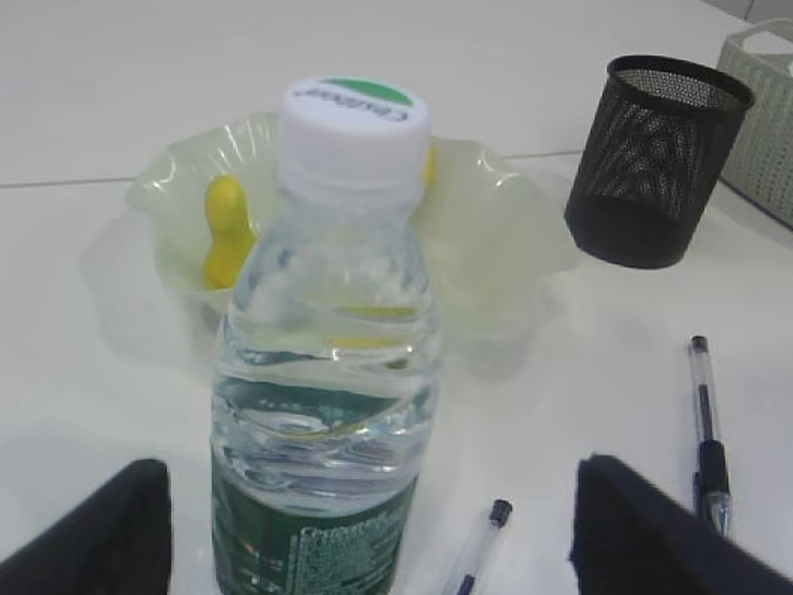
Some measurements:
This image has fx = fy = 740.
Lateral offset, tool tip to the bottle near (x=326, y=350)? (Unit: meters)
0.010 left
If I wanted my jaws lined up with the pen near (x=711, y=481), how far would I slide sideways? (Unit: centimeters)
14.3 right
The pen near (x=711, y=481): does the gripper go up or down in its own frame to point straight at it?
down
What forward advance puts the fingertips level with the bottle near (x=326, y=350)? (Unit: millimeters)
48
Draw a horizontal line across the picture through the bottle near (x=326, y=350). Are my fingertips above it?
no
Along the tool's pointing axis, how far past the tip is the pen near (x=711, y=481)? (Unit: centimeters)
16.5
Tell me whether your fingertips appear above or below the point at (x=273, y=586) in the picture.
above
